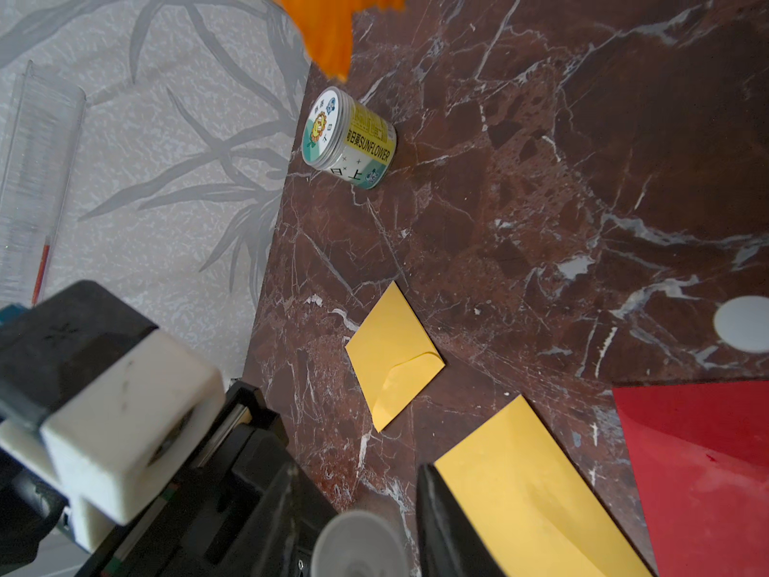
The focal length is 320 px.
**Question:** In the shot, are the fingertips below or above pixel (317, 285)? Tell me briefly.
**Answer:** In the shot, the fingertips are below pixel (317, 285).

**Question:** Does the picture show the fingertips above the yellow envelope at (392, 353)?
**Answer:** No.

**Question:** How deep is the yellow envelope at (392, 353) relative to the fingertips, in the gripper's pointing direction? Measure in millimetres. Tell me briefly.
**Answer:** The yellow envelope at (392, 353): 220 millimetres.

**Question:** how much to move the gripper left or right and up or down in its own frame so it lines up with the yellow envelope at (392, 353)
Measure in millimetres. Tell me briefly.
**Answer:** Shift 38 millimetres to the right and 123 millimetres down.

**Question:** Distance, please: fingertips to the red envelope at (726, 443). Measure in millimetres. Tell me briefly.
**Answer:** About 192 millimetres straight-line.

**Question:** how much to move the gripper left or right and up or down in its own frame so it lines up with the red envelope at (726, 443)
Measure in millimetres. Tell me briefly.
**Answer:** You'd move 180 millimetres to the right and 45 millimetres down.

